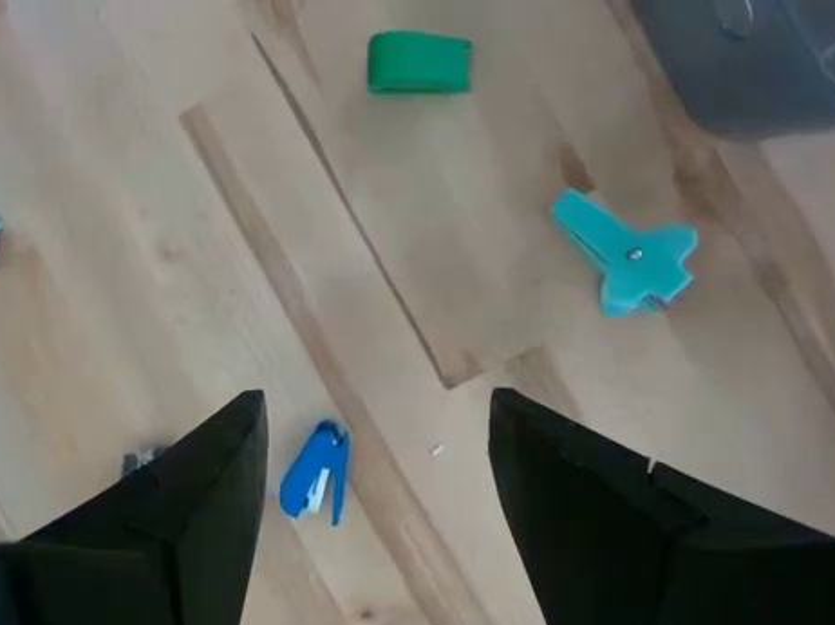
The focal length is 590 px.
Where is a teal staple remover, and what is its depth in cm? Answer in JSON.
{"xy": [637, 259], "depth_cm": 19.3}
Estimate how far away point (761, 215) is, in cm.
21.7
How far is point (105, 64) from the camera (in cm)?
25.1
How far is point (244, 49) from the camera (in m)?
0.241
